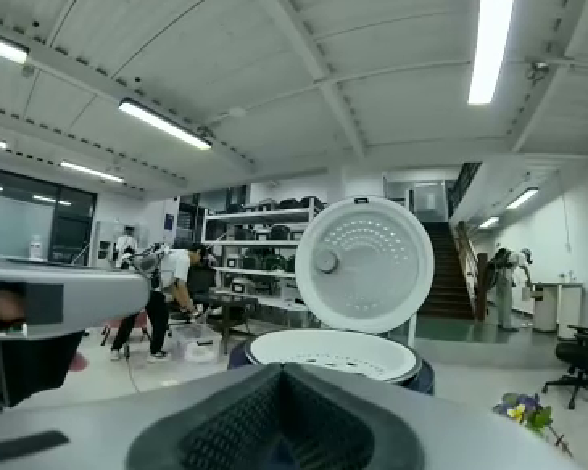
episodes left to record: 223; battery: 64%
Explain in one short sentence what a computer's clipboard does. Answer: It temporarily stores copied or cut data so that it can be pasted elsewhere.
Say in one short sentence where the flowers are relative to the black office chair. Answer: The flowers are to the left of the black office chair, lower in the view.
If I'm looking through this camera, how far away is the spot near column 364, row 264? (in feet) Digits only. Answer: 1.5
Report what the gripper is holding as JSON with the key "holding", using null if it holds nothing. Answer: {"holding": null}
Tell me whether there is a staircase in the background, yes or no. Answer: Yes, there is.
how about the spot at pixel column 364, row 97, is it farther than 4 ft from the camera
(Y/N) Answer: Y.
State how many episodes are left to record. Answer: 223 episodes
